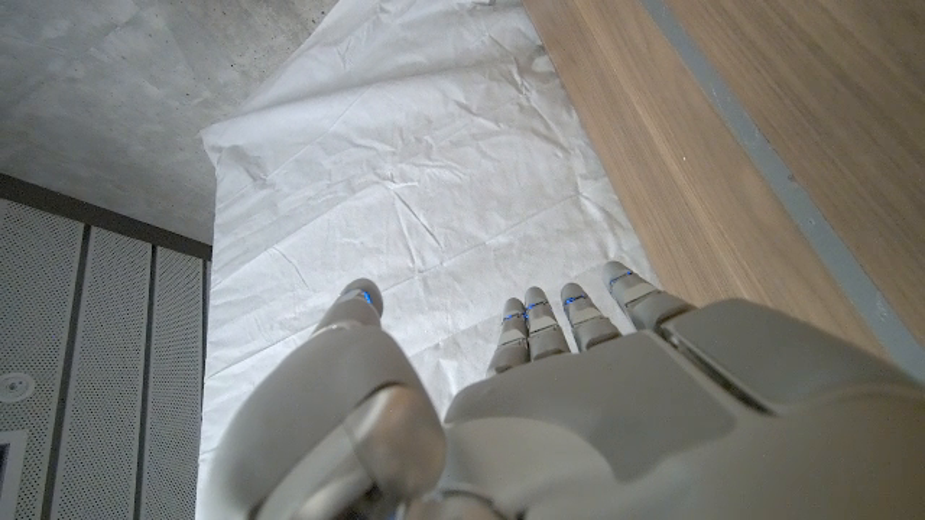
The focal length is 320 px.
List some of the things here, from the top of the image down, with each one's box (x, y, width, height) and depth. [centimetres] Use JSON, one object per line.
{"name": "wooden panel", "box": [525, 0, 358, 355], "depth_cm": 28.5}
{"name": "white fabric sheet", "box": [199, 0, 454, 484], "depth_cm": 60.2}
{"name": "grey perforated panel", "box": [52, 228, 100, 291], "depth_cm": 93.6}
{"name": "grey perforated panel", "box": [142, 248, 60, 272], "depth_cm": 117.6}

